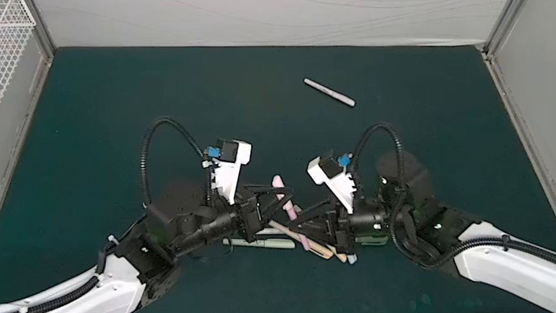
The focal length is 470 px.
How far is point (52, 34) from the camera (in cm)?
123.5
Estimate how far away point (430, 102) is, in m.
1.131
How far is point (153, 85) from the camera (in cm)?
116.8
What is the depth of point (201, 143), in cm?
68.7
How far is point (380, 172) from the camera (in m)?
0.662
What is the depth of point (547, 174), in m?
1.065
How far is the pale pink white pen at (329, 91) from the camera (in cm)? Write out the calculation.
Real size ≈ 14.4 cm
Edges: (303, 78), (355, 104)
Size in pixels = √((355 − 303)² + (104 − 78)²) = 58 px
Depth = focal length × real size ÷ size in pixels = 470 × 14.4 ÷ 58 = 116.7 cm
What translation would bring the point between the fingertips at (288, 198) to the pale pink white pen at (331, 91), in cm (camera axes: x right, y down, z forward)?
13.5, -17.1, 40.3
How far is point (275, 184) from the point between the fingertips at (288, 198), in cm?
3.3
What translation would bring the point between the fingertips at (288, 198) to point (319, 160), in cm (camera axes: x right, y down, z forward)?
4.6, -6.5, -2.9
